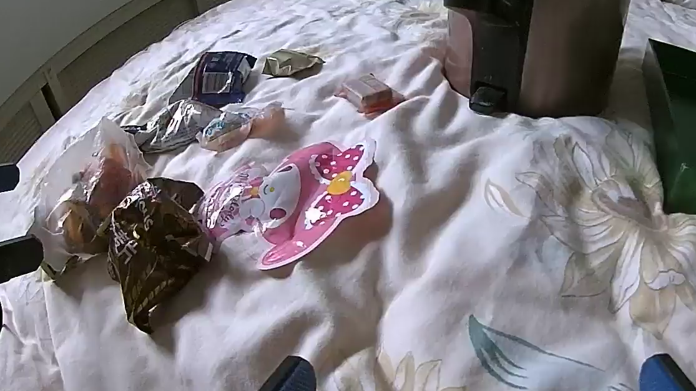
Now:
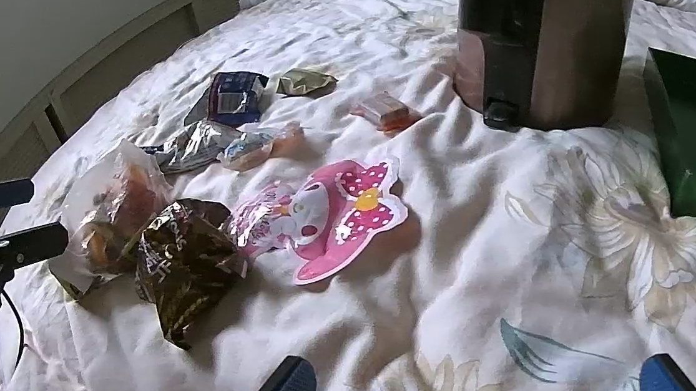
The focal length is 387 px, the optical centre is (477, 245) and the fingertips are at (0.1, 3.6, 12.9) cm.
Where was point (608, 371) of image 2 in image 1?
[585, 379]
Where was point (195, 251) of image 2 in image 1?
[162, 232]
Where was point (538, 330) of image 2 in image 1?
[510, 329]
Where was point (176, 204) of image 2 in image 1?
[146, 183]
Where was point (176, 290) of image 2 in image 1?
[142, 271]
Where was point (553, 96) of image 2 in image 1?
[545, 82]
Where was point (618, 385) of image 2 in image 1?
out of view
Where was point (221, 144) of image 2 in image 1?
[201, 123]
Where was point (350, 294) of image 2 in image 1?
[313, 282]
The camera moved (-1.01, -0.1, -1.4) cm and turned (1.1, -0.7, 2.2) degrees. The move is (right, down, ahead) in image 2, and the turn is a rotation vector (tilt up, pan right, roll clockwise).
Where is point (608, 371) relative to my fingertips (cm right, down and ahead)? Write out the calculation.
Match in image 1: (585, 379)
Lens distortion: too large to triangulate
Depth ≈ 14.8 cm
Right of the camera ≈ 5.4 cm
Down from the camera ≈ 5.2 cm
Offset = (right, down, depth) - fingertips = (5.4, 5.2, 14.8) - (0.1, 3.6, 12.9) = (5.3, 1.6, 1.9) cm
Between the fingers? no
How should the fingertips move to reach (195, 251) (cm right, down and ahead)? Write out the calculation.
Match in image 1: (162, 232)
Lens distortion: too large to triangulate
Depth ≈ 16.3 cm
Right of the camera ≈ -14.8 cm
Down from the camera ≈ 0.3 cm
Offset = (right, down, depth) - fingertips = (-14.8, 0.3, 16.3) - (0.1, 3.6, 12.9) = (-14.9, -3.3, 3.4) cm
Between the fingers? no
